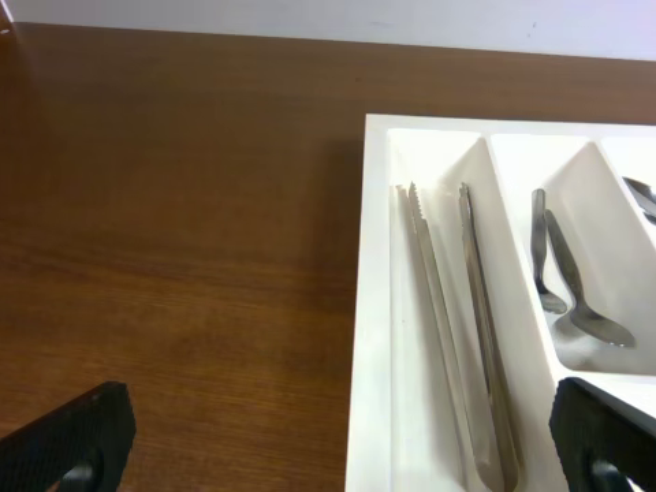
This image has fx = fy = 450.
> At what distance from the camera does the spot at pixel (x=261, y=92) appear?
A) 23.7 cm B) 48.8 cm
B
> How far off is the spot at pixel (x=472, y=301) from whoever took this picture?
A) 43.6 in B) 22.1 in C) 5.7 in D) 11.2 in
D
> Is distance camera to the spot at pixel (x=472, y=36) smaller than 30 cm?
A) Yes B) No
B
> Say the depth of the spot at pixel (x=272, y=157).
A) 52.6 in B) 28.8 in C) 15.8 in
C
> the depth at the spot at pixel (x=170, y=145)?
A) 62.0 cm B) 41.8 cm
B
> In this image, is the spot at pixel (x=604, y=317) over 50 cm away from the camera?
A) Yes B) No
B
